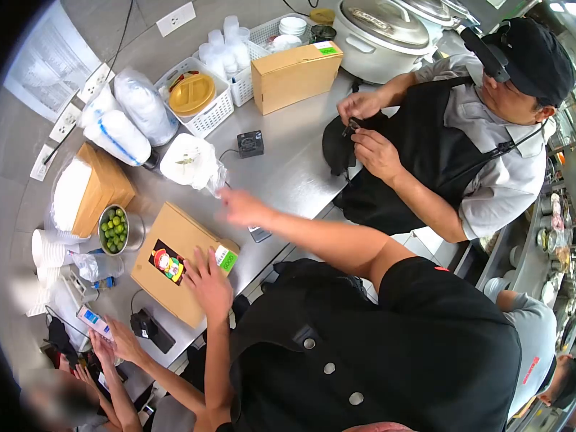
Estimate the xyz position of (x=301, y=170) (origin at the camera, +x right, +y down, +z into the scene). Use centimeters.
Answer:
(4.2, -14.2, 69.0)

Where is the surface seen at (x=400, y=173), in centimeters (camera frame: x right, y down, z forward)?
(26.1, -10.1, 46.5)

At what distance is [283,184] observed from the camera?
69.7 centimetres

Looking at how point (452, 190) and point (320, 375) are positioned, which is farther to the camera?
point (452, 190)

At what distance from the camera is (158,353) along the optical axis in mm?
564

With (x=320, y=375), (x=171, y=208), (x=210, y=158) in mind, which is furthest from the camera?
(x=210, y=158)

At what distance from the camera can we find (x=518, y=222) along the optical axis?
1.080m

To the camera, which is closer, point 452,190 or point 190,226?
point 452,190

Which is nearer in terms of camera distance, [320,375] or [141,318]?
[320,375]

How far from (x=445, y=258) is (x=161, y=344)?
6.727ft

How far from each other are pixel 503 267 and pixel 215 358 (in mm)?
1892

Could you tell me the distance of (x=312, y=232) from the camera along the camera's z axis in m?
0.405

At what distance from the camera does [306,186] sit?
67.7 centimetres

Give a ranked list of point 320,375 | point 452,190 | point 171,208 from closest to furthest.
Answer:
1. point 320,375
2. point 452,190
3. point 171,208

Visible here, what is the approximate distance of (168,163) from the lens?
2.012 feet

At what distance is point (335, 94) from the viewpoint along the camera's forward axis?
741 millimetres

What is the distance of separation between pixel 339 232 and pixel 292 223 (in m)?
0.089

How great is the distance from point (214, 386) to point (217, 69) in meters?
0.906

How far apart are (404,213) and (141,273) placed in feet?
3.023

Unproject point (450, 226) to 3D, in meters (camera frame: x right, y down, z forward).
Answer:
(0.399, 0.026, 0.438)

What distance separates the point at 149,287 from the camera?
534 millimetres

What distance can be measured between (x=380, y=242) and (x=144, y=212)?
85.2 cm

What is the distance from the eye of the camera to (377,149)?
439 millimetres
